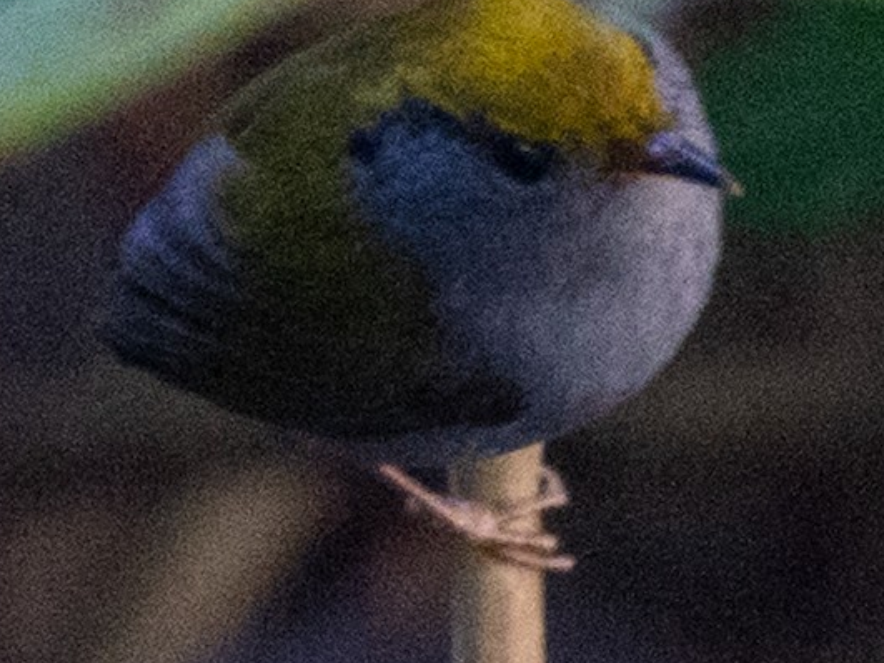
Q1. Estimate depth: the bird near (432, 239).
1. 32.2 inches 2. 16.3 inches
A1. 2

Q2. Less than 30 inches from the camera: is that where the spot at (606, 120) is?
1. No 2. Yes
A2. 2

Q3. The spot at (501, 348) — depth?
1. 32.2 inches 2. 8.0 inches 3. 4.0 inches 4. 16.0 inches
A3. 4

Q4. How far do you reckon the bird near (432, 239) is from the spot at (606, 120)?
1. 0.7 inches 2. 1.2 inches
A4. 2

Q5. Compute the depth of the spot at (866, 150) in camera coordinates.
1. 143.8 inches 2. 31.1 inches 3. 14.5 inches 4. 66.9 inches
A5. 3

Q6. Please give distance of the spot at (521, 300) from the spot at (866, 150).
1. 2.2 inches 2. 4.6 inches
A6. 1

Q7. What's the depth of the spot at (521, 300) in this frame?
1. 16.2 inches 2. 7.8 inches 3. 3.7 inches
A7. 1

